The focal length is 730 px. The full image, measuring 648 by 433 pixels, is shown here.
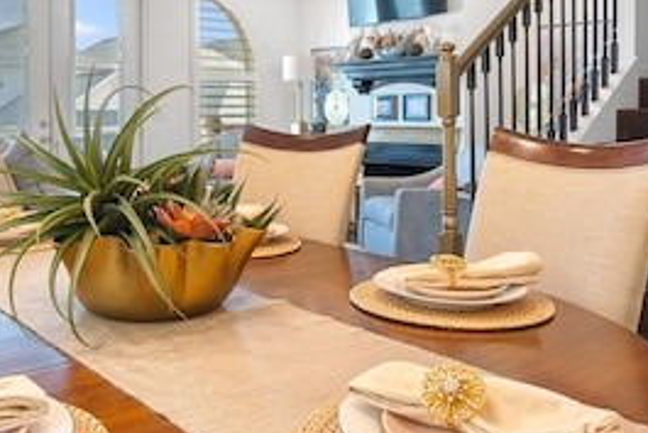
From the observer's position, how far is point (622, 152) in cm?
151

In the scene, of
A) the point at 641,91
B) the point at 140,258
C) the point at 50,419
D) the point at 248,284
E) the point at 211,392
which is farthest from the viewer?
the point at 641,91

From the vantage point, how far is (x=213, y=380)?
933mm

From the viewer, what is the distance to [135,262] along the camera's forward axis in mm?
1108

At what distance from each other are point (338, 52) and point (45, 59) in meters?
2.90

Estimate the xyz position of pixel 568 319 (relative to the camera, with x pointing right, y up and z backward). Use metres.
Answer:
(0.38, -0.16, -1.24)

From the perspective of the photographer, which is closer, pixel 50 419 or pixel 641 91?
pixel 50 419

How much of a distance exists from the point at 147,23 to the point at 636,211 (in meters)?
5.75

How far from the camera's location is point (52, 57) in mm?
5896

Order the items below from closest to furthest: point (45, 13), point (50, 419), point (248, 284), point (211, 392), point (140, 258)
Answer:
1. point (50, 419)
2. point (211, 392)
3. point (140, 258)
4. point (248, 284)
5. point (45, 13)

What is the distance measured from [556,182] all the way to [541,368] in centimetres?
66

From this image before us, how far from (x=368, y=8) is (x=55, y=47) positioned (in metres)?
2.91

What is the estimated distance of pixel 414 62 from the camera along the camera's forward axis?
6348 mm

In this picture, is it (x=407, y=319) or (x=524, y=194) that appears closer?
(x=407, y=319)

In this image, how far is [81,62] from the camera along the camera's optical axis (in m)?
6.13

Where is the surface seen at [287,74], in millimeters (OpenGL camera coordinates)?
(-389, 1446, -7247)

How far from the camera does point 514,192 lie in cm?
165

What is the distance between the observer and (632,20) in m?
4.08

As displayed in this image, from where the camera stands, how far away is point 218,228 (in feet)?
3.74

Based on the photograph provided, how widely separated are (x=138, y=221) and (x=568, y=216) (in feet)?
2.99

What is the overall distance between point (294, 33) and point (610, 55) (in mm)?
4112

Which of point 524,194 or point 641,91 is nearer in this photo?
point 524,194

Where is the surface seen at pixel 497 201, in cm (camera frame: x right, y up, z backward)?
(38, 4, -168)
